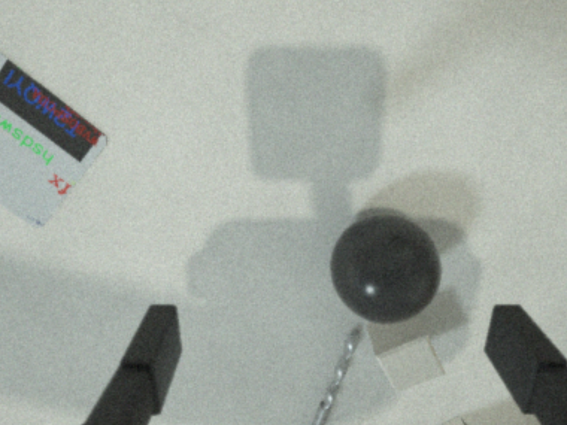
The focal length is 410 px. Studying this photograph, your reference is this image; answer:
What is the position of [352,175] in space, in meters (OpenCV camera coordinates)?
(0.029, -0.016, 0.171)

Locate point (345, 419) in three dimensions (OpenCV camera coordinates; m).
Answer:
(0.034, 0.111, 0.224)

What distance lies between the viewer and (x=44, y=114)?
0.161 m

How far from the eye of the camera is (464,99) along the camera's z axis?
0.159m

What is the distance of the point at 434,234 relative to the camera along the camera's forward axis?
0.181 metres

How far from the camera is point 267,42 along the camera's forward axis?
151 mm

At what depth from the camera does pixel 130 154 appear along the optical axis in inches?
6.62

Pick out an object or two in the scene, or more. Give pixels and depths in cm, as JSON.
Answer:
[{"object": "block", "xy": [405, 352], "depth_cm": 17.6}, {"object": "ball", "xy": [385, 269], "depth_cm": 14.2}]

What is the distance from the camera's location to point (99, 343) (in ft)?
0.672

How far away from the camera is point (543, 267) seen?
0.615 feet

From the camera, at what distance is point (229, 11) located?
5.80 inches
